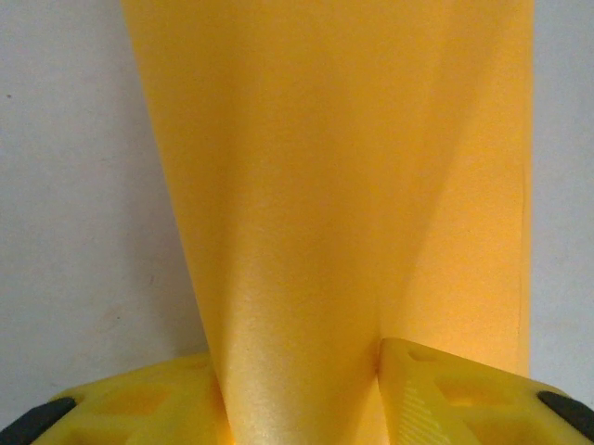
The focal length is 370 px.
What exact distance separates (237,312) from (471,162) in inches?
2.53

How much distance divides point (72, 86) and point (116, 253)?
0.106 feet

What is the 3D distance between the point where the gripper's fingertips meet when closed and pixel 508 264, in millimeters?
60

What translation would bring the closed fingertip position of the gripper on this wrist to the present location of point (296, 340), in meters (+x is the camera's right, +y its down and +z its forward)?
(-0.002, -0.010, -0.018)

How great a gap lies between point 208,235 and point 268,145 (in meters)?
0.021

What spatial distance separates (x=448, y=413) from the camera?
0.058 m

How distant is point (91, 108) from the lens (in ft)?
0.217

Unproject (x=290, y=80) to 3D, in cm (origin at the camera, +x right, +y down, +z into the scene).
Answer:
(-0.1, -2.7, 6.8)

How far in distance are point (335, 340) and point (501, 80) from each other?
70 millimetres

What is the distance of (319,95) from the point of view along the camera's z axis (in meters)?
0.070

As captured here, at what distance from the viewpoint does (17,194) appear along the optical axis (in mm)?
67

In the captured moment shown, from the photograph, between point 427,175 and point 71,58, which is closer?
point 71,58

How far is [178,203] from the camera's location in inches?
2.83

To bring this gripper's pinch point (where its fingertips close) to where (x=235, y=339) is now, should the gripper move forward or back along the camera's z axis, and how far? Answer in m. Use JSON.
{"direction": "back", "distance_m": 0.019}

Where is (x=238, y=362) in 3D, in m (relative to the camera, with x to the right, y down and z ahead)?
(-0.012, 0.029, 0.076)

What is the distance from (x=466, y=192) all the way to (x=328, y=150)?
0.039 m

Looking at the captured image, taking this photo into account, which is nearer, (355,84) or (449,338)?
(355,84)

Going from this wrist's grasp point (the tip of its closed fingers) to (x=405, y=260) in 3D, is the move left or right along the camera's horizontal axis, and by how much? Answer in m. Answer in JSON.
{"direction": "right", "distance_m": 0.025}

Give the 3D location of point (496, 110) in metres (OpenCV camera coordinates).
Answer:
(0.047, -0.026, 0.085)

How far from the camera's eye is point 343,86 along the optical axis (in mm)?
72

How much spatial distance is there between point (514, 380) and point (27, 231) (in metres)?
0.096

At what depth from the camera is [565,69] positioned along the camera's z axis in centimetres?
8.7

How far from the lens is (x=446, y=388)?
0.228 ft

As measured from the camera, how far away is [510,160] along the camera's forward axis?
0.293 ft

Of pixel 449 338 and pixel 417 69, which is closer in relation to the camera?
pixel 417 69
